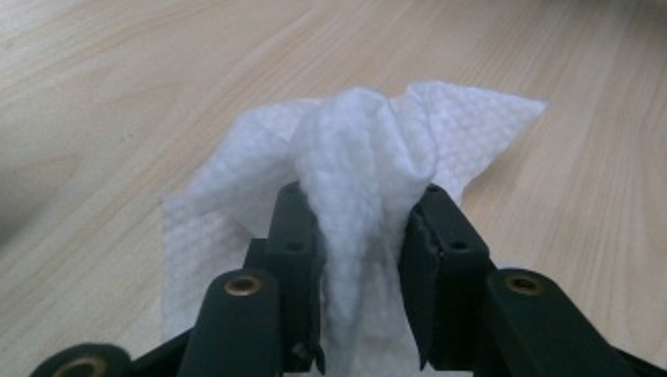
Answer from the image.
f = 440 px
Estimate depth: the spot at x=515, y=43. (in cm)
21 cm

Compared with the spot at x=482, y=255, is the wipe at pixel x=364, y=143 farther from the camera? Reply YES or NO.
YES

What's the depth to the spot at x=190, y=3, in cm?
17 cm

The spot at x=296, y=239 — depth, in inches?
3 in

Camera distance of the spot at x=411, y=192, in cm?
9 cm

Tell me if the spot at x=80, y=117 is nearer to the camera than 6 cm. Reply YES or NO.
NO

